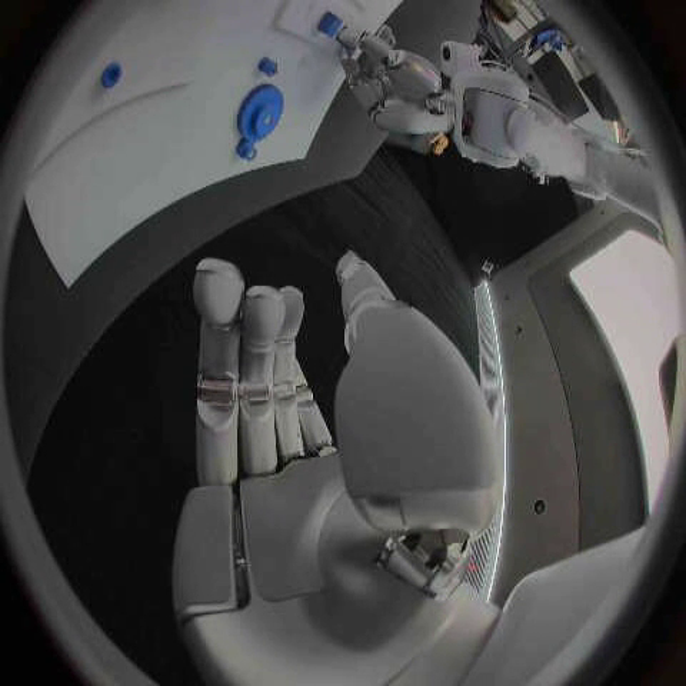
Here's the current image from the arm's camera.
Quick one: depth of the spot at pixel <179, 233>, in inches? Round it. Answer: 8 in
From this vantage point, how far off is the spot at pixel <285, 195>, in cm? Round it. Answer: 37 cm
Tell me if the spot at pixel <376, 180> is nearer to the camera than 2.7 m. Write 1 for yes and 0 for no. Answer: 1
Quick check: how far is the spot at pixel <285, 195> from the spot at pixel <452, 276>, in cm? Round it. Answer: 213 cm
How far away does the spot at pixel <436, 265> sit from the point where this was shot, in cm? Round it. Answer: 170 cm
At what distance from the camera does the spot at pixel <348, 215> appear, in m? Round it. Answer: 1.05 m
